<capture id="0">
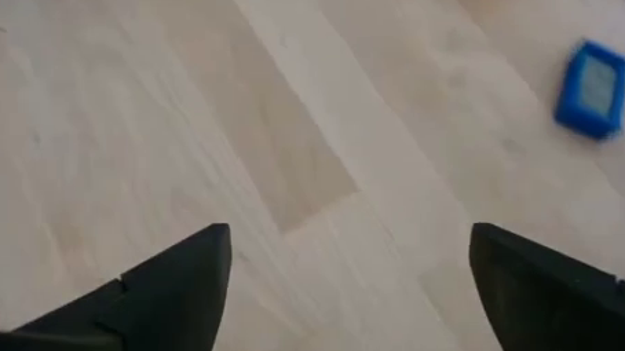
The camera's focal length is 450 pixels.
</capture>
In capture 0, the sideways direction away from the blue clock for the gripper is left.
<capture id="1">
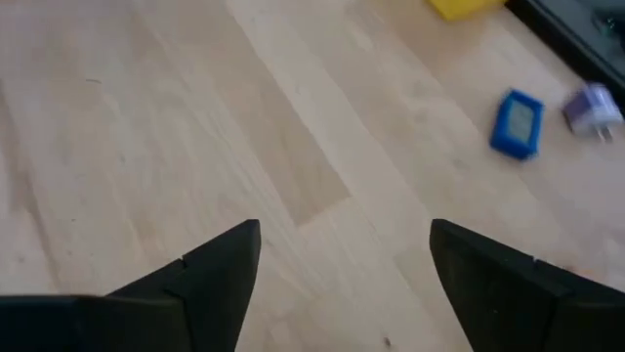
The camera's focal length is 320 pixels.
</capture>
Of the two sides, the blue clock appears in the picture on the right.
